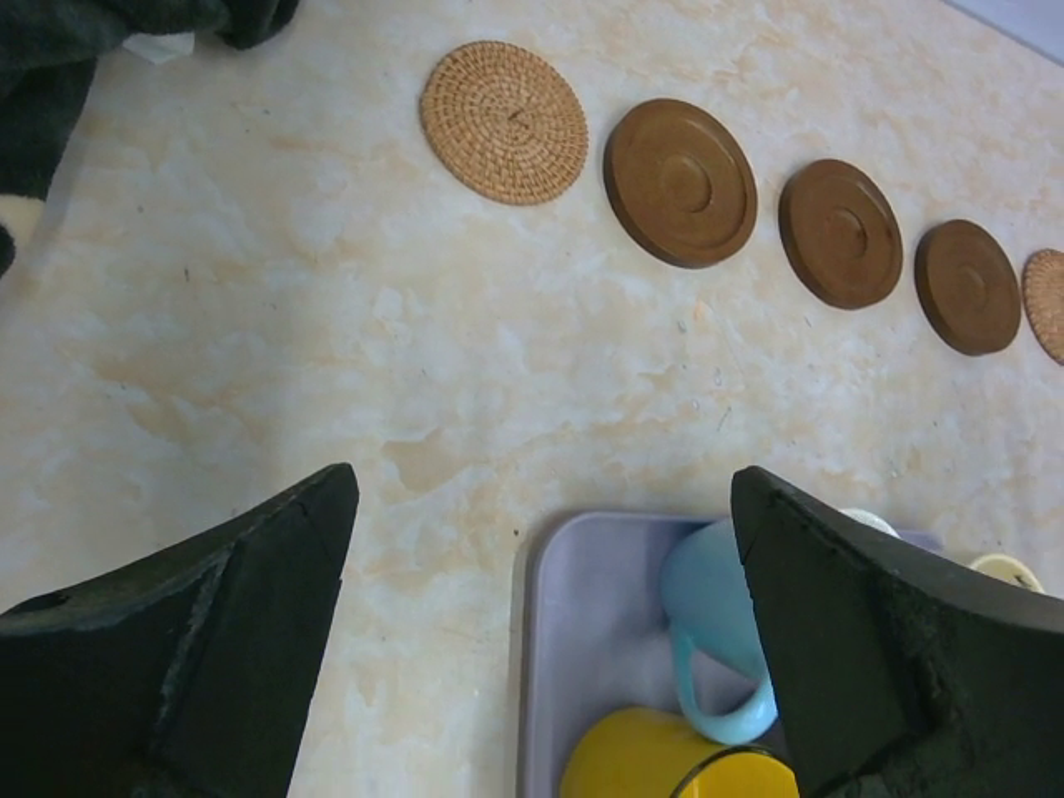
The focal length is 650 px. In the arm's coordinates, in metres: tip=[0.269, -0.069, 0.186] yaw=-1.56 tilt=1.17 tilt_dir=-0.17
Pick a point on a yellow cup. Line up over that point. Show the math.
Yellow cup: pixel (640, 752)
Spot straight below the gripper: (403, 530)
Error right in the image ≈ 0.097 m
Error up in the image ≈ -0.092 m
Image right, in the arm's axes = (cos(yaw), sin(yaw)) = (cos(-1.56), sin(-1.56)) = (0.011, -1.000)
Image up, in the arm's axes = (-sin(yaw), cos(yaw)) = (1.000, 0.011)
Move = error right * image right + error up * image up = 0.097 * (0.011, -1.000) + (-0.092) * (1.000, 0.011) = (-0.091, -0.098) m
New position = tip + move = (0.269, -0.069) + (-0.091, -0.098) = (0.178, -0.167) m
Distance to move = sqrt((-0.091)^2 + (-0.098)^2) = 0.134 m
Lined up before moving (within 0.02 m)? 0.134 >= 0.02, so no
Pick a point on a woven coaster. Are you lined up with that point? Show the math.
Woven coaster: pixel (504, 125)
Spot straight below the gripper: (403, 530)
Error right in the image ≈ 0.039 m
Error up in the image ≈ 0.221 m
Image right, in the arm's axes = (cos(yaw), sin(yaw)) = (cos(-1.56), sin(-1.56)) = (0.011, -1.000)
Image up, in the arm's axes = (-sin(yaw), cos(yaw)) = (1.000, 0.011)
Move = error right * image right + error up * image up = 0.039 * (0.011, -1.000) + 0.221 * (1.000, 0.011) = (0.221, -0.037) m
New position = tip + move = (0.269, -0.069) + (0.221, -0.037) = (0.490, -0.106) m
Distance to move = sqrt(0.221^2 + (-0.037)^2) = 0.224 m
Lined up (within 0.02 m)? 0.224 >= 0.02, so no
